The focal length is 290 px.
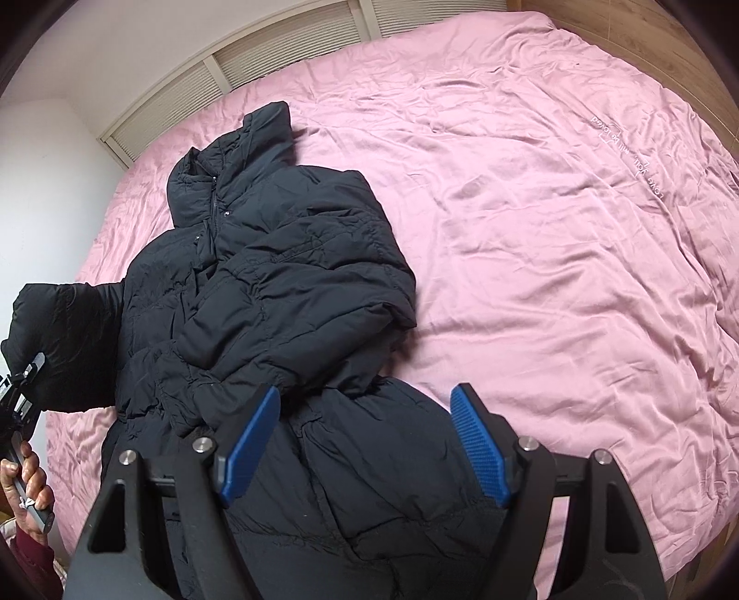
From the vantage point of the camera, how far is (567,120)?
0.356 m

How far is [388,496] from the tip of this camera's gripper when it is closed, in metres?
0.132

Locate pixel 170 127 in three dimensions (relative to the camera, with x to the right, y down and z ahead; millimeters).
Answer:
(-875, -827, 828)

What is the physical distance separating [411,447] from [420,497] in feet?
0.152

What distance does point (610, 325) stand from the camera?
228 millimetres

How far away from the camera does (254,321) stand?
0.833 ft

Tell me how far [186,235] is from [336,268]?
0.323m

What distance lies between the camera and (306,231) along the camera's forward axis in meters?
0.294

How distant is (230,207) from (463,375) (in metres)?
0.414

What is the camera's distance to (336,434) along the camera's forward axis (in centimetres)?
23.0

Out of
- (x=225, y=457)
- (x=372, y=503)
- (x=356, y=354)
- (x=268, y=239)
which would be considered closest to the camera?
(x=225, y=457)

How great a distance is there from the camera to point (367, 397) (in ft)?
0.840

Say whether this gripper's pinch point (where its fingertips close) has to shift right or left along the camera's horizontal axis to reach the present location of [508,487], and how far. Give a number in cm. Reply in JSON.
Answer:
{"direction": "right", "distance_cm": 3.6}

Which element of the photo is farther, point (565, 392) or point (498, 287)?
point (498, 287)

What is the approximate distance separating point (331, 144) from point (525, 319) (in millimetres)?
442

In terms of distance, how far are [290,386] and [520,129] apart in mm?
526

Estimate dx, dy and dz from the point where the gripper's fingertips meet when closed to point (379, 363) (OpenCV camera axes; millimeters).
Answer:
(10, 9, 126)

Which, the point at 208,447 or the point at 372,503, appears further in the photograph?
the point at 372,503

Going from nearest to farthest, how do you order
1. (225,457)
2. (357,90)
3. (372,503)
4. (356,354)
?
(225,457) < (372,503) < (356,354) < (357,90)

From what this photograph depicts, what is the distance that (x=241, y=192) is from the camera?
1.315 ft

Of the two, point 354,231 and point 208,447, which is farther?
point 354,231

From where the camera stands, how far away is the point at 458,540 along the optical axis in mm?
171

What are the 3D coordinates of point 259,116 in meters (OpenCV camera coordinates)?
(-0.199, -0.365, 0.406)

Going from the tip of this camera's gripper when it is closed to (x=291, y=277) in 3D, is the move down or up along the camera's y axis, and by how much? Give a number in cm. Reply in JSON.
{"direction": "up", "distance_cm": 7.1}

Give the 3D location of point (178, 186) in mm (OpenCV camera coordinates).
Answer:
(-373, -251, 430)

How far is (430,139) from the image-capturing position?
0.390 m

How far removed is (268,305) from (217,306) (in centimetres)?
6.4
